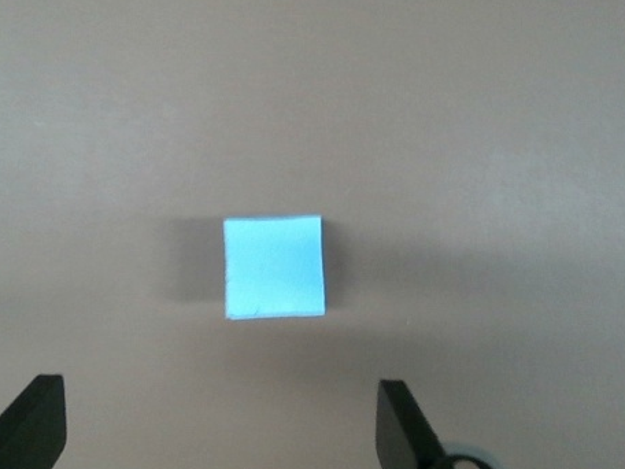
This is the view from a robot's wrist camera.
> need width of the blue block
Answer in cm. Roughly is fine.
6
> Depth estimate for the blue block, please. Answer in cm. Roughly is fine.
31
